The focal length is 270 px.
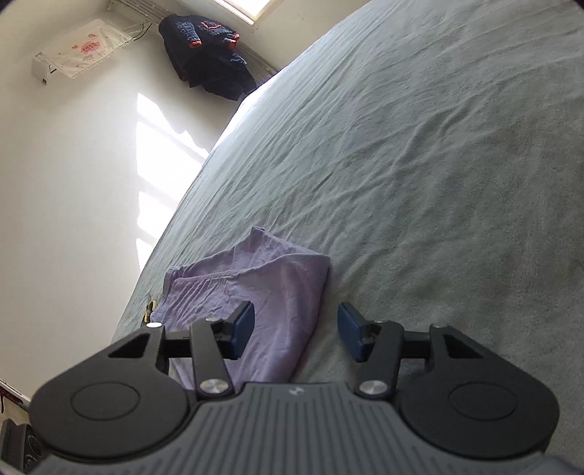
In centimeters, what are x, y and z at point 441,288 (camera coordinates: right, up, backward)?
(7.9, -2.4, -12.9)

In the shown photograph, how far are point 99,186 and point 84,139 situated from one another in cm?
41.3

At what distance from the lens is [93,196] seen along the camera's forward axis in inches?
55.85

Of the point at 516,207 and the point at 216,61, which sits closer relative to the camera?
the point at 516,207

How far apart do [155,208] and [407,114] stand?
71.97 inches

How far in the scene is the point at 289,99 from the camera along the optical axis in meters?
0.698

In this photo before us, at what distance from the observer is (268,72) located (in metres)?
2.250

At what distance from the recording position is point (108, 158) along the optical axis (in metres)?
1.524

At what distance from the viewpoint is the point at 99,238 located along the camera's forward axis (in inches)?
55.51

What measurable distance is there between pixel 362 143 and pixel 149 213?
5.773ft

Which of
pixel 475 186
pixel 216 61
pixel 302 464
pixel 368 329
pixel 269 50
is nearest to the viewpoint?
pixel 302 464

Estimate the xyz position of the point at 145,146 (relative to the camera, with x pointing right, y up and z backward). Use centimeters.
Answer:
(-112.3, 72.8, -173.6)

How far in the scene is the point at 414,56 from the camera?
0.288m

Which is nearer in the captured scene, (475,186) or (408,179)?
(475,186)

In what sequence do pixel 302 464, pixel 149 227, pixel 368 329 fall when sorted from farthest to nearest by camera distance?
pixel 149 227 > pixel 368 329 > pixel 302 464

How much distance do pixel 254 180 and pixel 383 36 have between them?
42.2 cm

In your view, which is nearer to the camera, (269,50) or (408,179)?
(408,179)

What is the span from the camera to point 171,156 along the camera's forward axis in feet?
6.114

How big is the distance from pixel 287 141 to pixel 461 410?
488mm

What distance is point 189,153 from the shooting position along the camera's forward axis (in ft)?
6.481

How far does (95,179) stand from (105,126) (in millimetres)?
449

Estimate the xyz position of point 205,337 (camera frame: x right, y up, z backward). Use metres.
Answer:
(-0.029, -0.030, -0.081)

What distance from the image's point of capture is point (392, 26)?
436 millimetres
